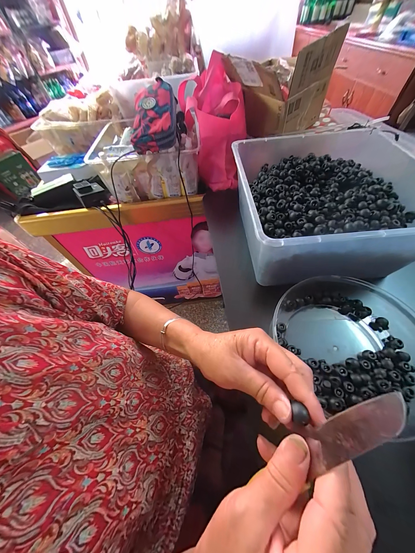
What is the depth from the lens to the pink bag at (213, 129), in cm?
52.8
